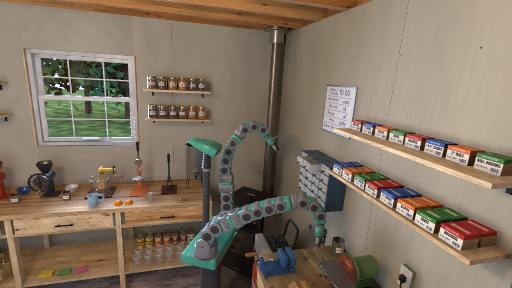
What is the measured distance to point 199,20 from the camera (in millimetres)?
2694

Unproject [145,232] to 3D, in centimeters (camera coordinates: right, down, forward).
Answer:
(-122.5, 98.1, 295.6)

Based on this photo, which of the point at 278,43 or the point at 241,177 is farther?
the point at 241,177

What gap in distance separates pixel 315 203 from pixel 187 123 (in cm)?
176.3

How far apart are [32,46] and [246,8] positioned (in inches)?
76.54

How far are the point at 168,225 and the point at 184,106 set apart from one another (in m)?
1.429

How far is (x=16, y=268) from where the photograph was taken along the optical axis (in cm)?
222.7

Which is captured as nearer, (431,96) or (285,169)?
(431,96)

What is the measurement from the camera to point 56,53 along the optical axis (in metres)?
2.451

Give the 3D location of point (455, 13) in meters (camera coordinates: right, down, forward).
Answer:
(0.854, -0.558, 1.141)

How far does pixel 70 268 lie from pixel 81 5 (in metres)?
2.408

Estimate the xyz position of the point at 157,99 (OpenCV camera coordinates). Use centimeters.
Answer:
(-101.7, -45.9, 275.1)

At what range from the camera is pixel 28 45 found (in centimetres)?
235.7

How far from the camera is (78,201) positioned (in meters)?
2.380

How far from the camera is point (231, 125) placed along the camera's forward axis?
3.029 m

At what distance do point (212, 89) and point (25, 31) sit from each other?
1.684 meters

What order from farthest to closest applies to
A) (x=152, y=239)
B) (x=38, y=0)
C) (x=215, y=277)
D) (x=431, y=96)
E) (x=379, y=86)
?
(x=152, y=239)
(x=38, y=0)
(x=215, y=277)
(x=379, y=86)
(x=431, y=96)

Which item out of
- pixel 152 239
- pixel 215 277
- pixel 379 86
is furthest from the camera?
pixel 152 239

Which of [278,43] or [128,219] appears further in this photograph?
[278,43]

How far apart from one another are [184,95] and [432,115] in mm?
2256

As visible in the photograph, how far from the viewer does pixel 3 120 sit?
8.015 feet

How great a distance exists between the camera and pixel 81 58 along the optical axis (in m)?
2.559

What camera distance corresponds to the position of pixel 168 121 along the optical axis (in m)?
2.834
